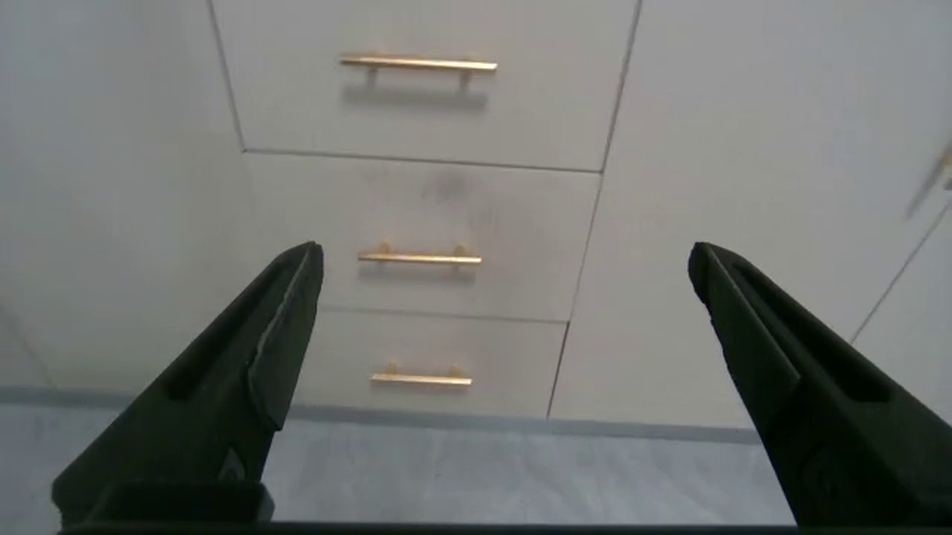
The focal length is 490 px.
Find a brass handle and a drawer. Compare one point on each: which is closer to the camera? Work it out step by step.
Brass handle: pixel (461, 259), depth: about 58.0 cm
Drawer: pixel (516, 116), depth: about 49.3 cm
Compare the depths: 49.3 < 58.0
Closer to the camera: drawer
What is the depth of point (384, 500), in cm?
74.7
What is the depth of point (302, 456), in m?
0.797
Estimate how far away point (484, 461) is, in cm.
80.8
